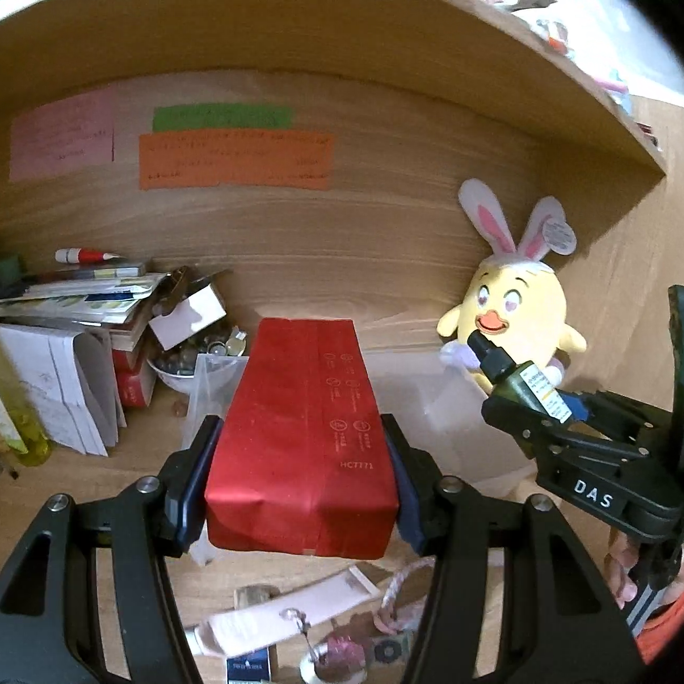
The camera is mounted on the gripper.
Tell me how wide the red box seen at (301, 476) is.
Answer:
5.3 cm.
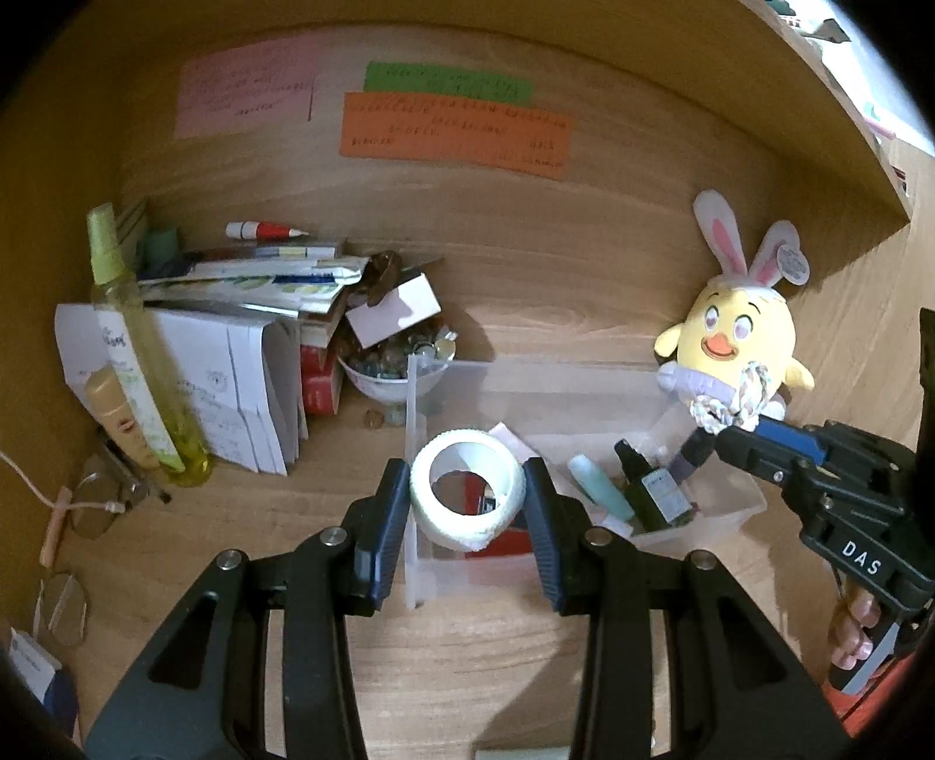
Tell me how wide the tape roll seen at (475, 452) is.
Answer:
4.0 cm.
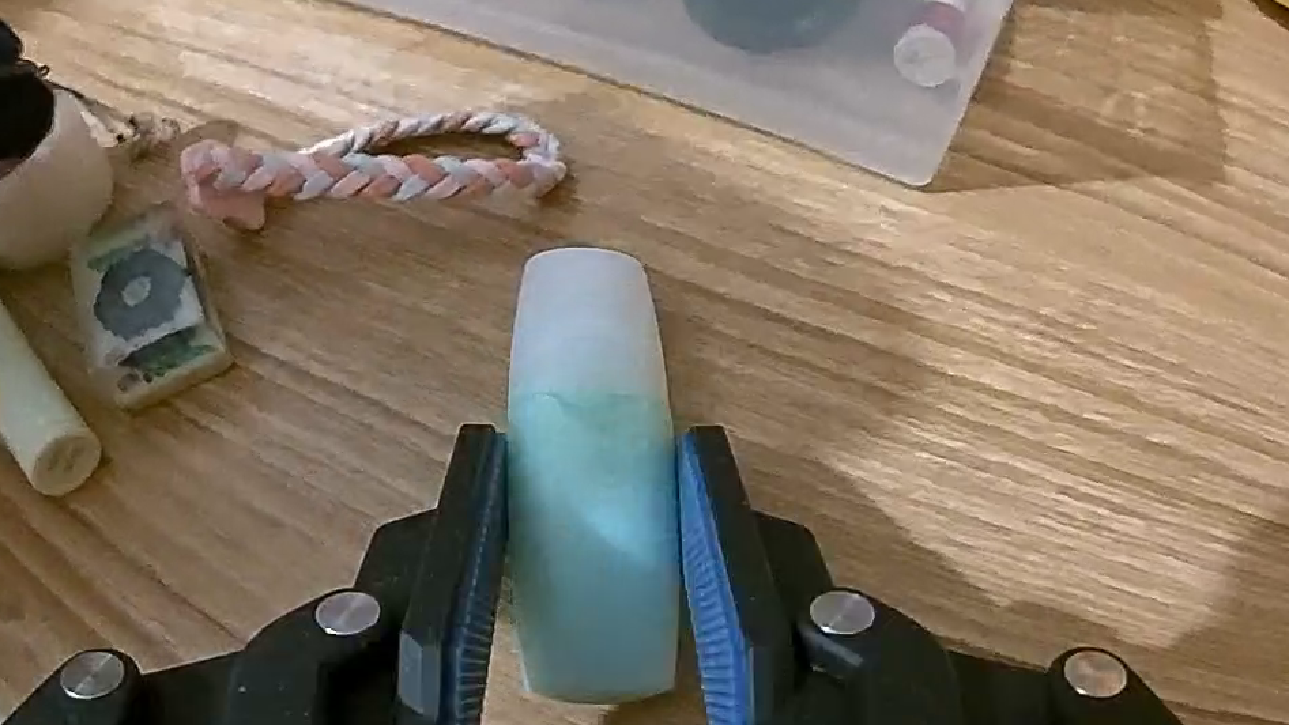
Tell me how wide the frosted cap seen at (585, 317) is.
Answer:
2.2 cm.
